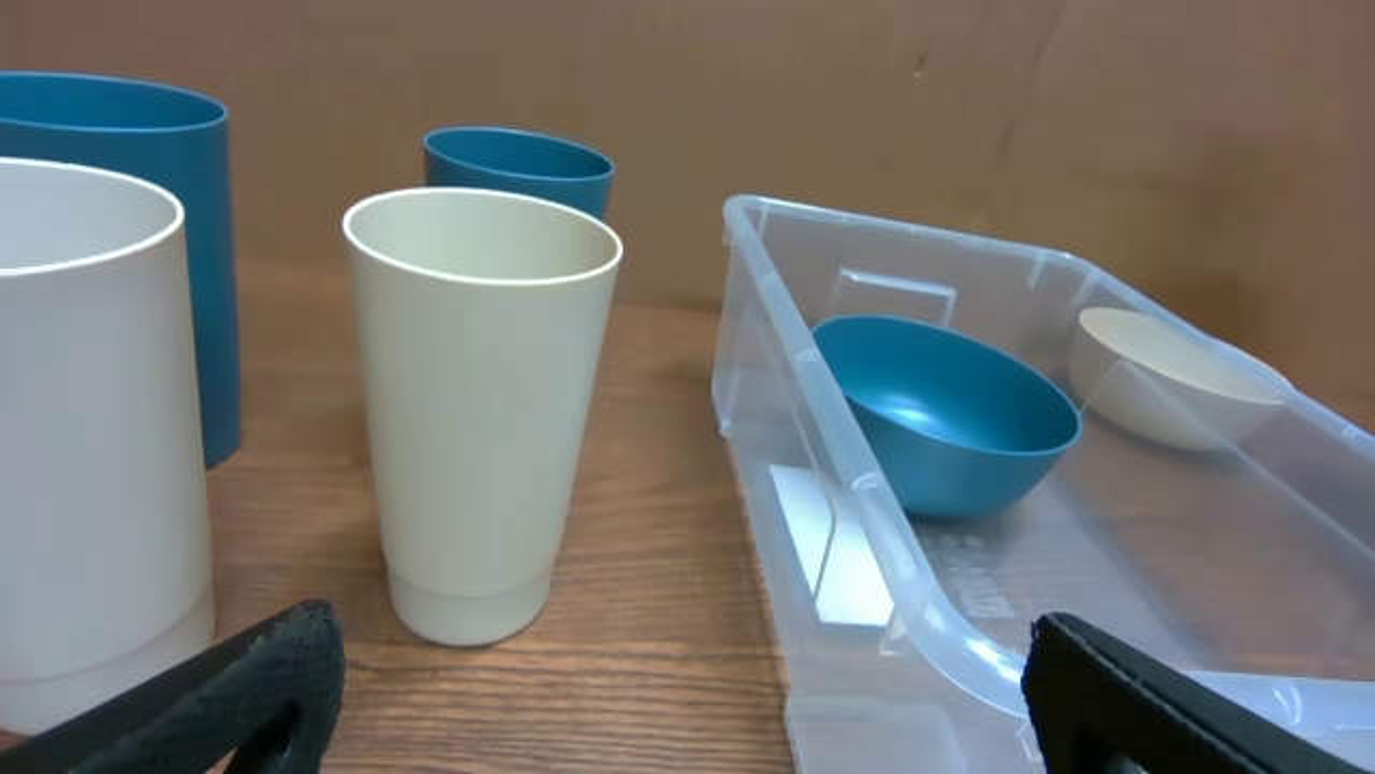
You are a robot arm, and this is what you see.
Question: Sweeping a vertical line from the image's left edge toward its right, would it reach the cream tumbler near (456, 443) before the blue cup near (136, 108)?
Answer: No.

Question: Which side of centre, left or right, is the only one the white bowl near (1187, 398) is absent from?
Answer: Left.

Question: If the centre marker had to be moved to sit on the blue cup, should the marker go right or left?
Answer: Left.

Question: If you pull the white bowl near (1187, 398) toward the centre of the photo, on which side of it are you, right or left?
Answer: Left.

